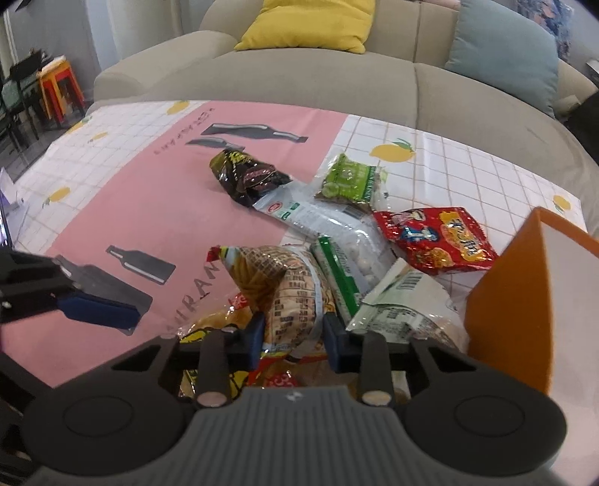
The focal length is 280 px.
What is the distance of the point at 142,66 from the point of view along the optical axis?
0.661m

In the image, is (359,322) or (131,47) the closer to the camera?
(359,322)

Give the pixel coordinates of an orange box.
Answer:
[505,321]

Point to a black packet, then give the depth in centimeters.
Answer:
(246, 175), 28.1 centimeters

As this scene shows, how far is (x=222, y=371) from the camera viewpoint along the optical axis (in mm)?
68

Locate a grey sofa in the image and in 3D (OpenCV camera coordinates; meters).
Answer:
(299,78), at (0.010, -0.394, 0.546)

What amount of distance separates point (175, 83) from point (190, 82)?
6.2 centimetres

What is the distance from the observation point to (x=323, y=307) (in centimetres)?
13.0

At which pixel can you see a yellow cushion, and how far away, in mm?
[310,22], 679 mm

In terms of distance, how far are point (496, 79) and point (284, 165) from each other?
872 millimetres

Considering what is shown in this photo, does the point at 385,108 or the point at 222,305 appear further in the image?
the point at 385,108

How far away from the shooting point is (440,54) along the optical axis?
28.83 inches

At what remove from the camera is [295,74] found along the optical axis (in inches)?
22.10

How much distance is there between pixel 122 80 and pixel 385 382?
978mm

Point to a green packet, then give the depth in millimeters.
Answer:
[347,179], 266 millimeters

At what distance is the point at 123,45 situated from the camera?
1.559 meters

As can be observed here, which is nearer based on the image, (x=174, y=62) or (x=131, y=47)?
(x=174, y=62)

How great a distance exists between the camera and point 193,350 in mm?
84

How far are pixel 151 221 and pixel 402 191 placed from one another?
290 mm

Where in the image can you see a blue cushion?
[505, 49]

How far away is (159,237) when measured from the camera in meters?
0.271

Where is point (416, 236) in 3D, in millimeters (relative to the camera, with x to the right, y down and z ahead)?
(106, -15, 232)

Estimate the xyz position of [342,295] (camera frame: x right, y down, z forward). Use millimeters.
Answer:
(31, 28, 181)
